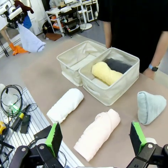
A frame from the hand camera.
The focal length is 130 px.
Exceeds 5 cm in width: the pink roll seen at x=98, y=134?
Answer: Yes.
What's the distance from my viewpoint to the pink roll seen at x=98, y=134, in cm?
Answer: Approx. 49.7 cm.
